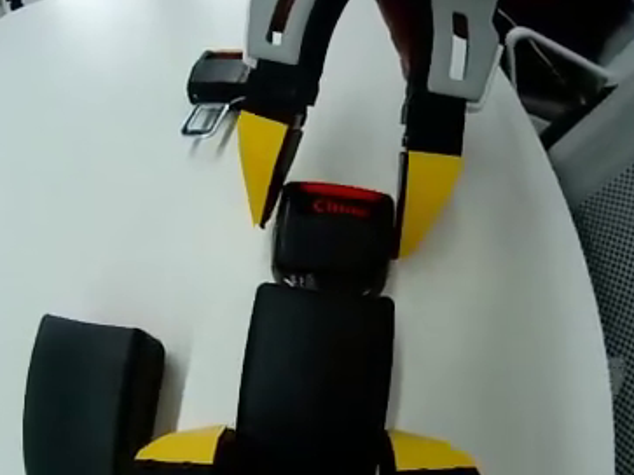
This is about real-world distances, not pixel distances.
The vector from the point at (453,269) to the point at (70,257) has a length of 7.7 in.
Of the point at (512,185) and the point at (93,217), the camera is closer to the point at (93,217).
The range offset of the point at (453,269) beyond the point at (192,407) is 1.7 in.
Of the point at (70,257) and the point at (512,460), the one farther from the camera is the point at (70,257).
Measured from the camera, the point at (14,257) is 6.2 in away.
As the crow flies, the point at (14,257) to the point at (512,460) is 10.7 in.
